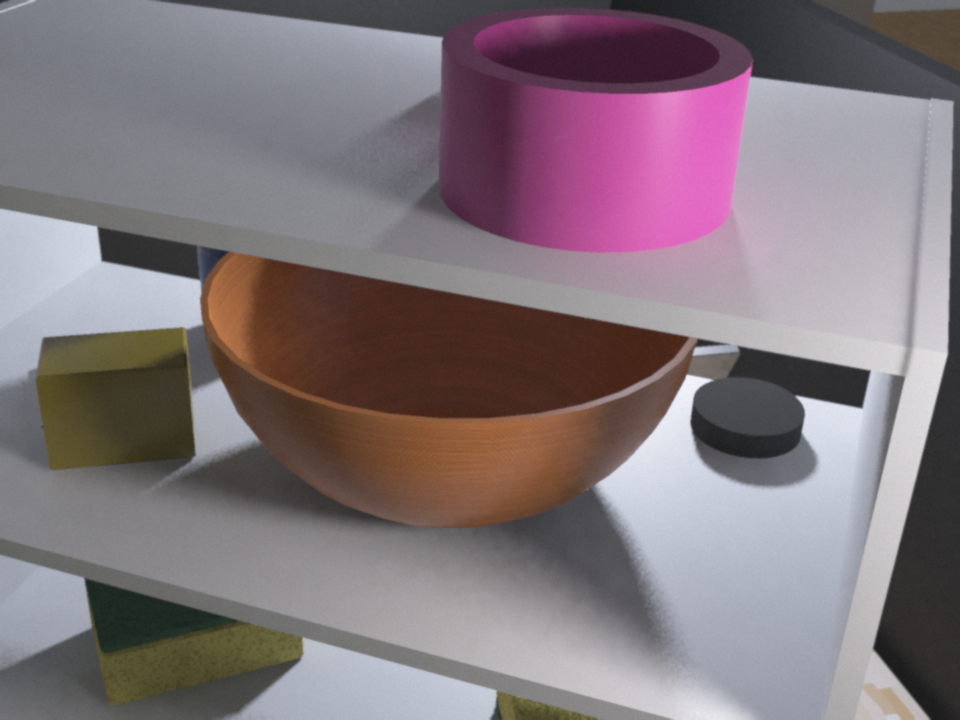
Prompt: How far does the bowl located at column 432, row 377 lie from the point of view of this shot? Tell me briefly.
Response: Around 57.4 cm.

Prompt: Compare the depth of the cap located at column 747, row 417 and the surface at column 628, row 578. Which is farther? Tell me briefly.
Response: The more distant is the cap located at column 747, row 417.

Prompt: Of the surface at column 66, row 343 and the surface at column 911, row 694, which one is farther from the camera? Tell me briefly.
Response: Farther: the surface at column 911, row 694

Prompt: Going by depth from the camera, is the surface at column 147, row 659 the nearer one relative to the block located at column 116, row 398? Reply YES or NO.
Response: NO

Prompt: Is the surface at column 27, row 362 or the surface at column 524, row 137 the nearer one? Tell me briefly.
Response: The surface at column 524, row 137 sits closer.

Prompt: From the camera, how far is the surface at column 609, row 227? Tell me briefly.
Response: I'd estimate 36.1 cm.

